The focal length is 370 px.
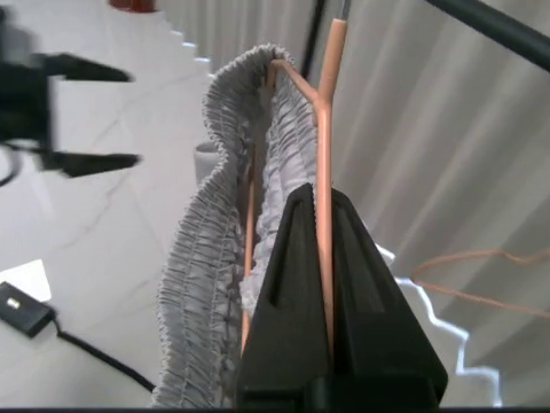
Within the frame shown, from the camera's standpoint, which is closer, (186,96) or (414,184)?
(414,184)

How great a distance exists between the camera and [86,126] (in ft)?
5.66

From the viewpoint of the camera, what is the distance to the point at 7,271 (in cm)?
121.8

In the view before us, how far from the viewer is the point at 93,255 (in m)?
1.31

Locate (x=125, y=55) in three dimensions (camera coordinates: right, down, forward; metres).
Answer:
(-0.886, -0.896, 2.194)

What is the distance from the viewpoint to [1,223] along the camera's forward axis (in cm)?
132.9

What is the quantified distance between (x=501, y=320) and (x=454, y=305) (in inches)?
6.41

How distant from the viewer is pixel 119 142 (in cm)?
170.2

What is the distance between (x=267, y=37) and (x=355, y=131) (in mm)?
642

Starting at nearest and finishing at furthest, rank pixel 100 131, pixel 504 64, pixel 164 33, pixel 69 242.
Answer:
1. pixel 504 64
2. pixel 69 242
3. pixel 100 131
4. pixel 164 33

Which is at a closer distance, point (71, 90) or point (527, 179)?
point (527, 179)

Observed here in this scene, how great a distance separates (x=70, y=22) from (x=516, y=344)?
285.4 cm

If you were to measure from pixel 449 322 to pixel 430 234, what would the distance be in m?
0.34

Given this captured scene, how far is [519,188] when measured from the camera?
968mm

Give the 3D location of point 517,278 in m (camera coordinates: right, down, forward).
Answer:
(0.709, 0.209, 1.042)

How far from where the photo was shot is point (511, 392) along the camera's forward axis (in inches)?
44.43

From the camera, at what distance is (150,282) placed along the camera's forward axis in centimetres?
128.4

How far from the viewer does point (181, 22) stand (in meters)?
2.35

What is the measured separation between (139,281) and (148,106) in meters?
1.02

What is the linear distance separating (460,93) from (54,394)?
1.41 metres

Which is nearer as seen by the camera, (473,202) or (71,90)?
(473,202)

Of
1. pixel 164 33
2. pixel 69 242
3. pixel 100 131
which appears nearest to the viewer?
pixel 69 242

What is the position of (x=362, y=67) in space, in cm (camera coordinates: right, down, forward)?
(31.3, -49.5, 129.3)
